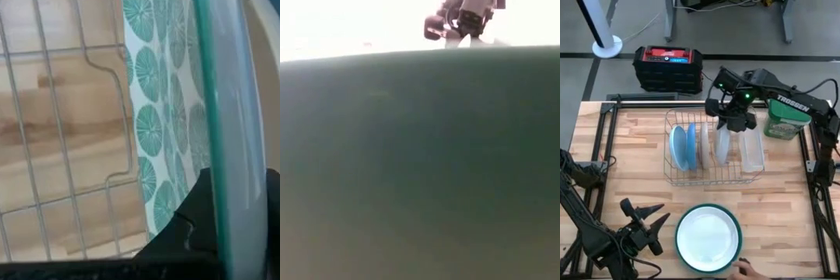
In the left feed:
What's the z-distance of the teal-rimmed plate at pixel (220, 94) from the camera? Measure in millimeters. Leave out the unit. 65
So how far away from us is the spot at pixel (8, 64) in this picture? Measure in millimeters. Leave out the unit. 305
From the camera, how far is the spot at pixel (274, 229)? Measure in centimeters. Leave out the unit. 7
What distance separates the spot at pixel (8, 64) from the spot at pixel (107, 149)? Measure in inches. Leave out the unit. 4
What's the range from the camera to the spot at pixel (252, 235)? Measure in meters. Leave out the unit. 0.07
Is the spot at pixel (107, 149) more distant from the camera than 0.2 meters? Yes
